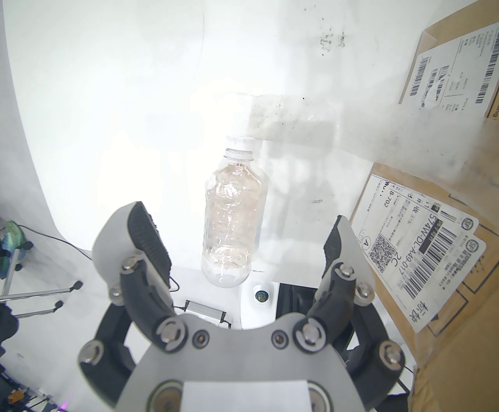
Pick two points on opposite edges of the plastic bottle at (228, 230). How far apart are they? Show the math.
Physical span ≈ 17.5 cm
Opposite edges: (218, 287), (245, 137)
Span in pixels = sqrt((245 - 218)^2 + (287 - 137)^2) = 152 px
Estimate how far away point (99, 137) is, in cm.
23.7
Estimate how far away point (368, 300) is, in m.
0.076
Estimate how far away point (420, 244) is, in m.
0.133
